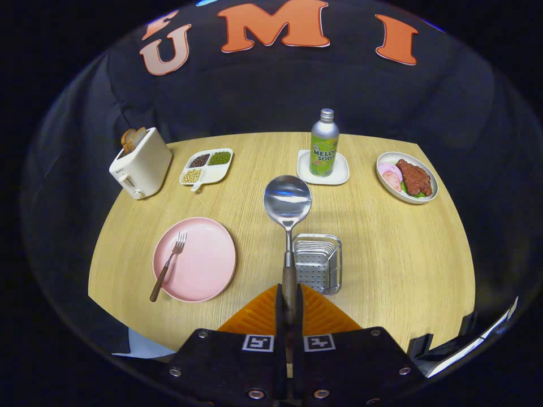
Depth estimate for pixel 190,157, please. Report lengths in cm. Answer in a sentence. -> The distance from the camera to pixel 190,157 is 62.0 cm.
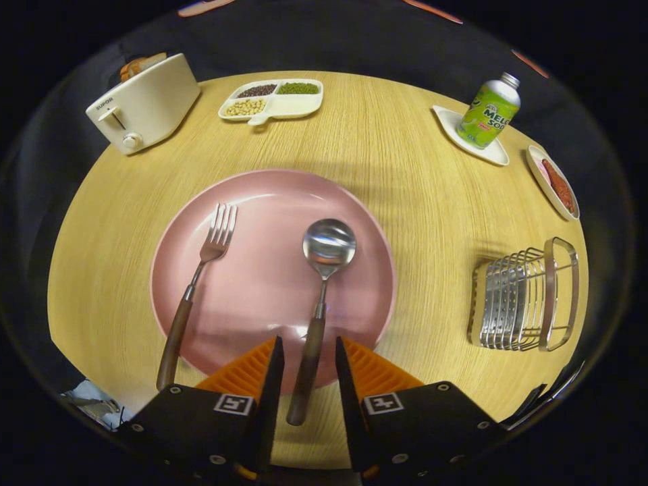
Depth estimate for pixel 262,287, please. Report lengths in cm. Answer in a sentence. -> The distance from the camera to pixel 262,287 is 17.8 cm.
